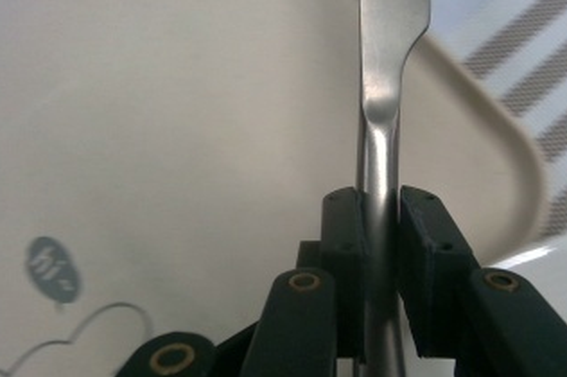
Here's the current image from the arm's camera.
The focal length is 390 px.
Question: To move the grey speech bubble at pixel (x=51, y=268) farther from the frame's centre, would a left or right pan of the camera help?
Answer: right

Question: Would someone who claims the plate at pixel (x=162, y=94) lies left of the image centre be mistaken?
Answer: no

